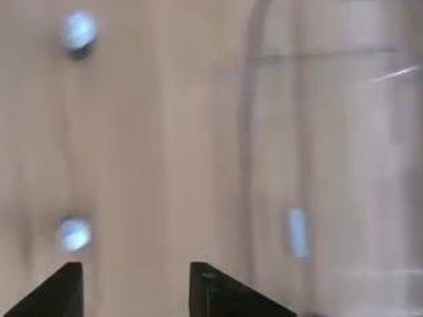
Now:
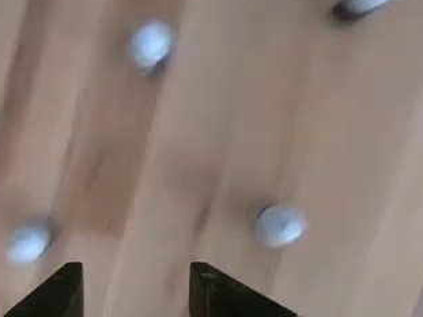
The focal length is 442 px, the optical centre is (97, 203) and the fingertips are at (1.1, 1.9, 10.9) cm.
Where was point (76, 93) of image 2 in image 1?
out of view
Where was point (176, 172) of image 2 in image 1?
out of view
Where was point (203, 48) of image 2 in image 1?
out of view
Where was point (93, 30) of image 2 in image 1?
out of view
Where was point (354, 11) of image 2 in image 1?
[73, 48]
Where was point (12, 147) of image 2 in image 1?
out of view
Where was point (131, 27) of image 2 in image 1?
out of view
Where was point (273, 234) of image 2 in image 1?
[68, 244]
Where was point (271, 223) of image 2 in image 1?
[65, 236]
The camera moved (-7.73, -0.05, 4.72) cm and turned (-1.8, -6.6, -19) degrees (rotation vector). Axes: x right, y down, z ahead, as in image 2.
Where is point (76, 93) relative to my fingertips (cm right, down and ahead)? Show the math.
Same point in image 1: out of view, so can't triangulate
Depth by eye ≈ 25.1 cm
Right of the camera = (x − centre x) × depth / focal length = (76 − 97) × 25.1 / 442 = -1.2 cm
Down from the camera = (y − centre y) × depth / focal length = (93 − 203) × 25.1 / 442 = -6.2 cm
Offset = (right, down, depth) − fingertips = (-1.2, -6.2, 25.1) − (1.1, 1.9, 10.9) = (-2.3, -8.1, 14.2) cm
Between the fingers? no
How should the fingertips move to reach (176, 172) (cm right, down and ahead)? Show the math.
Same point in image 1: out of view, so can't triangulate
Depth by eye ≈ 24.8 cm
Right of the camera = (x − centre x) × depth / focal length = (176 − 97) × 24.8 / 442 = 4.4 cm
Down from the camera = (y − centre y) × depth / focal length = (172 − 203) × 24.8 / 442 = -1.7 cm
Offset = (right, down, depth) − fingertips = (4.4, -1.7, 24.8) − (1.1, 1.9, 10.9) = (3.3, -3.6, 13.9) cm
Between the fingers? no
